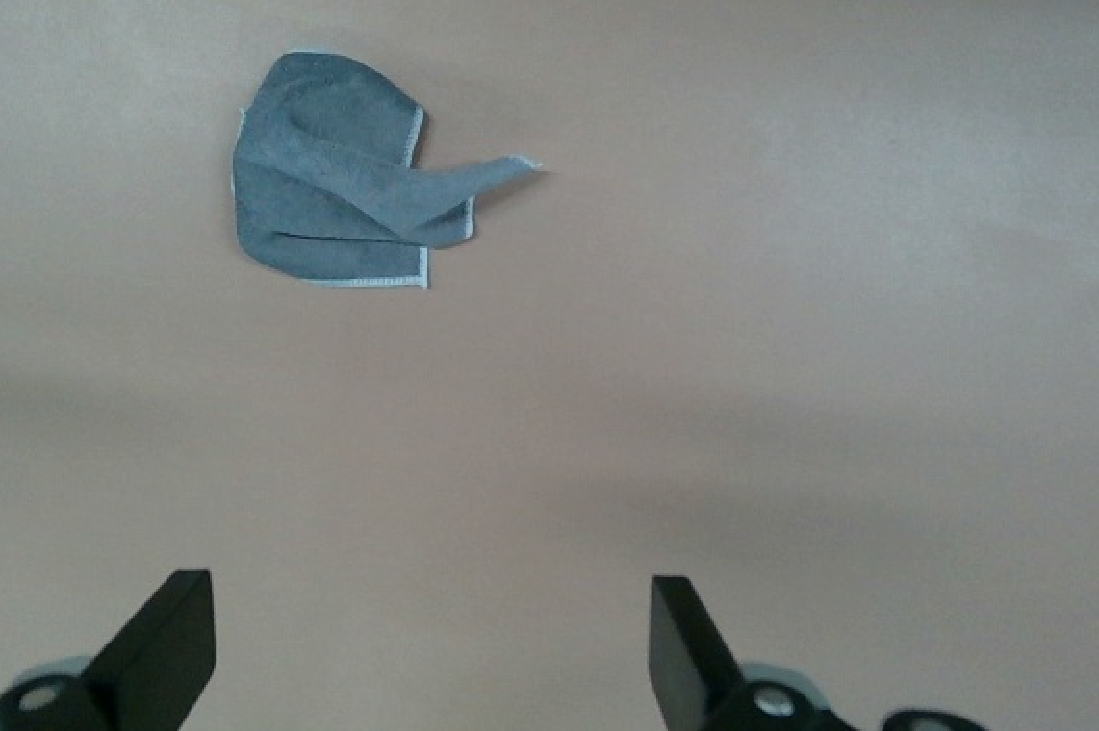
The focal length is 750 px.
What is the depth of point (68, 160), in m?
0.550
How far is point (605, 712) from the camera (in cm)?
63.3
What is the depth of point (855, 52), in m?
0.546
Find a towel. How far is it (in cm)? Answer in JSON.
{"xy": [335, 210], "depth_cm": 54.4}
